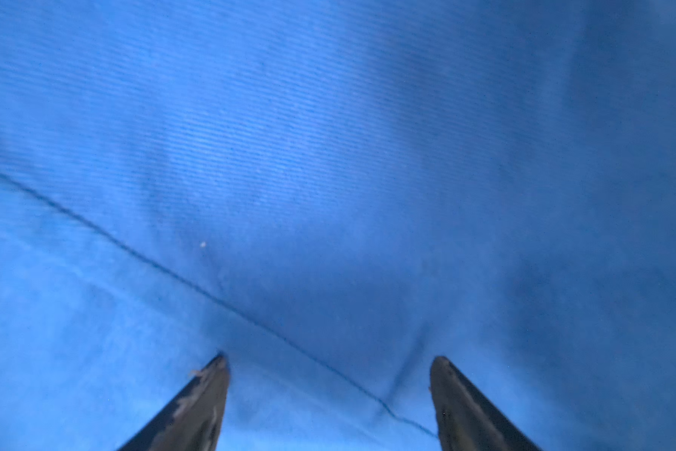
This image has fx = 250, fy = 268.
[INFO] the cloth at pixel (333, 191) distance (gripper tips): 6.2 cm
